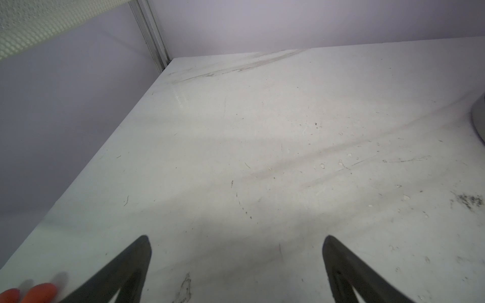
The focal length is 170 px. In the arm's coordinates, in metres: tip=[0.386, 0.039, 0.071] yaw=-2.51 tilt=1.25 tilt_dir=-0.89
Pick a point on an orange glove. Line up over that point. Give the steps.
Orange glove: pixel (43, 293)
Going straight down, the gripper lands at: (245, 270)
Gap right in the picture ≈ -0.156 m
Gap up in the picture ≈ -0.011 m
Picture right, in the arm's axes = (cos(yaw), sin(yaw)) = (cos(-2.51), sin(-2.51)) = (-0.807, -0.590)
Picture up, in the arm's axes = (-sin(yaw), cos(yaw)) = (0.590, -0.807)
Move = gap right × picture right + gap up × picture up = -0.156 × (-0.807, -0.590) + (-0.011) × (0.590, -0.807) = (0.119, 0.101) m
Goal = tip + move = (0.386, 0.039) + (0.119, 0.101) = (0.505, 0.140) m
Distance to move = √(0.119² + 0.101²) = 0.156 m
Lined up before moving (within 0.02 m)? 0.156 ≥ 0.02, so no
